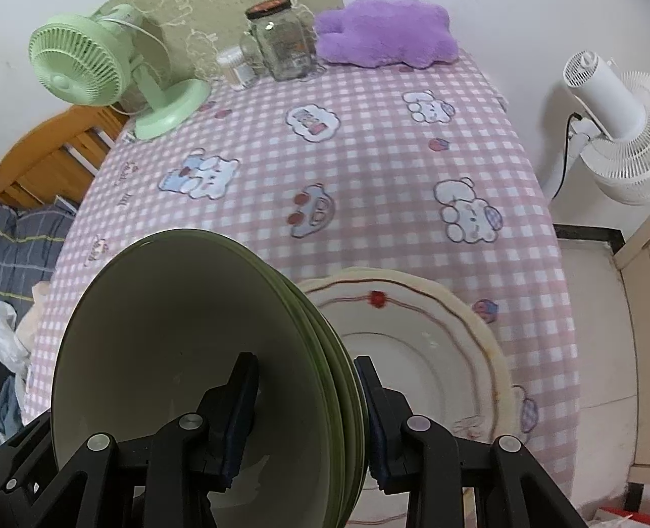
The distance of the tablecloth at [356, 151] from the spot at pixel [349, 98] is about 4.8 inches.
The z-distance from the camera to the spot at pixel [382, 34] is 14.9 inches.
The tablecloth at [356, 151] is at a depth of 13.7 inches.
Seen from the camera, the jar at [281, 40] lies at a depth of 15.5 inches.
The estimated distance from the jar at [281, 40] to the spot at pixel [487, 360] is 19.6 inches.
